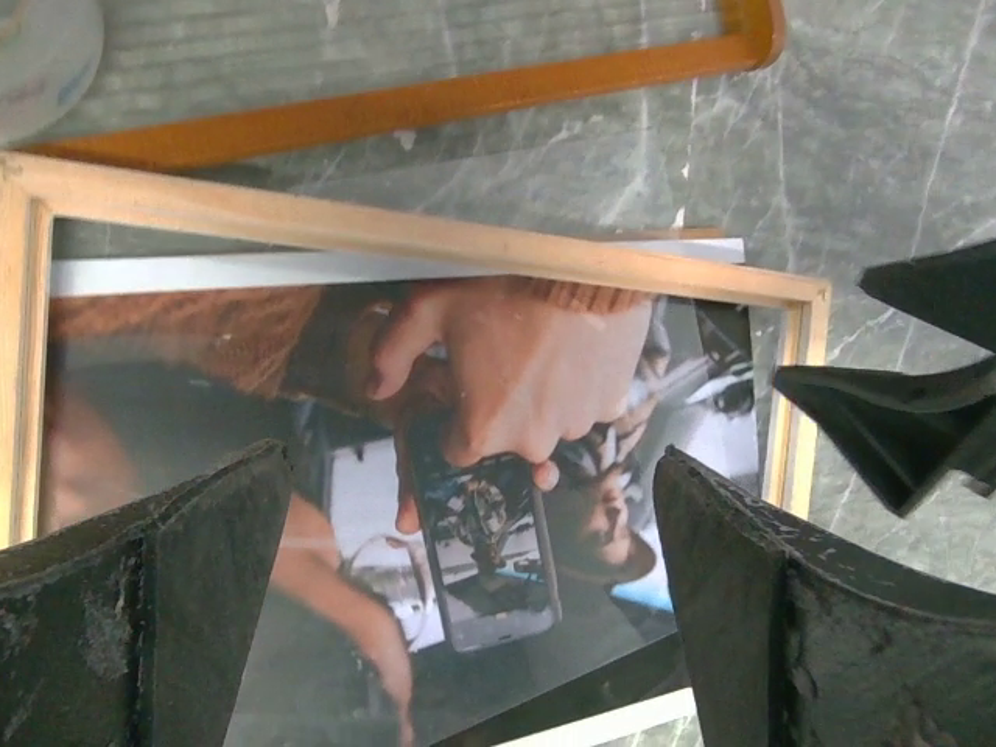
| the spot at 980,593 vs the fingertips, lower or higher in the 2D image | Lower |
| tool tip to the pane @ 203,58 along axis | 24.3cm |
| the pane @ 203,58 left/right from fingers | Left: 13.9cm |
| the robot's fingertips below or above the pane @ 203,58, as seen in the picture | Below |
